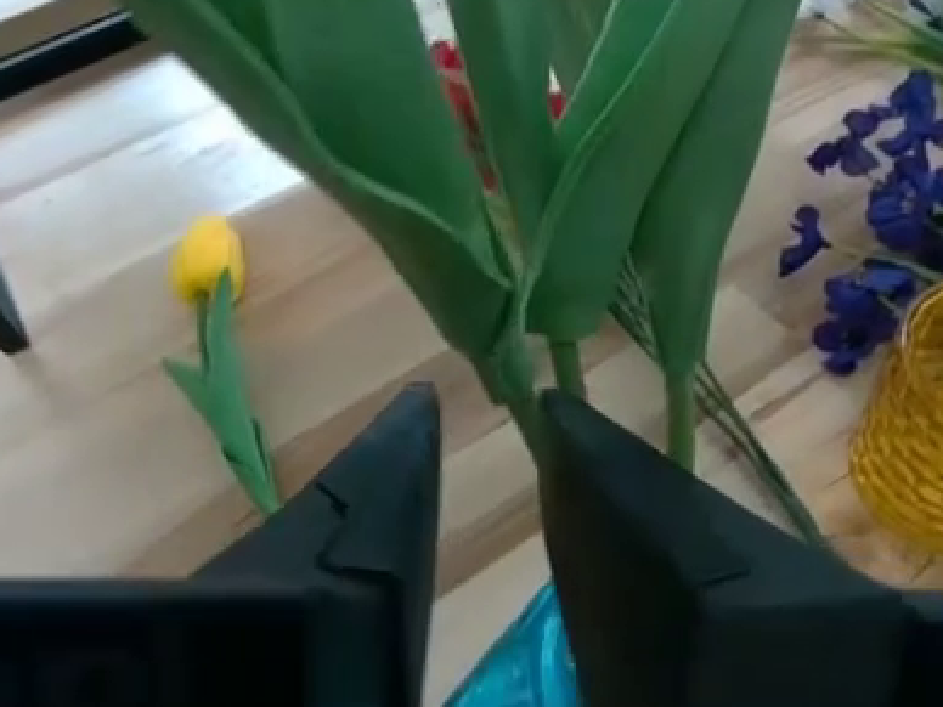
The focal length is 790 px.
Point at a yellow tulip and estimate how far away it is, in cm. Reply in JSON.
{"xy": [207, 256], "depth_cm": 35.3}
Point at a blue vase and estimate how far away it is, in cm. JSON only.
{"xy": [514, 664], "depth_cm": 17.1}
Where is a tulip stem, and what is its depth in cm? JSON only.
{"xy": [562, 348], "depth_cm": 11.5}
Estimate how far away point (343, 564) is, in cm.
6.2
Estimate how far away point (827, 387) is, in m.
0.32
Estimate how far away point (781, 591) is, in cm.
5.8
